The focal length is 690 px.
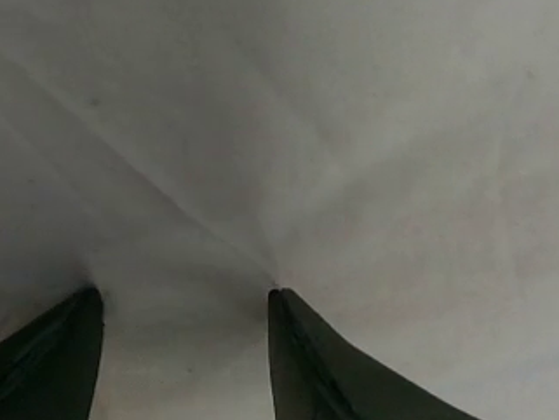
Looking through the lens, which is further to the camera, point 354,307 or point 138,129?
point 354,307

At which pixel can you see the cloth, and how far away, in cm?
(345, 6), 11.3 cm

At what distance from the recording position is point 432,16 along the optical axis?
0.394 ft

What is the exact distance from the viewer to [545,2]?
0.413 ft

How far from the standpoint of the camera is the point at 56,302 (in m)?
0.136

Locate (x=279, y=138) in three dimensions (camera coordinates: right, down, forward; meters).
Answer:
(0.000, -0.013, 0.127)

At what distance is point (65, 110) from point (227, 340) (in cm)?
7.8

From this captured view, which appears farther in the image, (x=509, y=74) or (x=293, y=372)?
(x=509, y=74)

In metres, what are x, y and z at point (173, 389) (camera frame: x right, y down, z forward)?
(-0.027, 0.046, 0.173)

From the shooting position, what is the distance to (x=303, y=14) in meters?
0.111

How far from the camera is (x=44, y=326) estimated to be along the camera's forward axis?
0.112 meters

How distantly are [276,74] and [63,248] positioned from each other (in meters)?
0.052

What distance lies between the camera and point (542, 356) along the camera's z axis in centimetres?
22.6

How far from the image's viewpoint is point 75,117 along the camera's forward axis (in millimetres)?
110

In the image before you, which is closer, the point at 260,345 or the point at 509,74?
the point at 509,74

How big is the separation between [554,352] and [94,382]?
0.490 feet

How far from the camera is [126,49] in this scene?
0.342 feet

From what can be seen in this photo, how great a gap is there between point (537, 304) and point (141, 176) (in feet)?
0.423
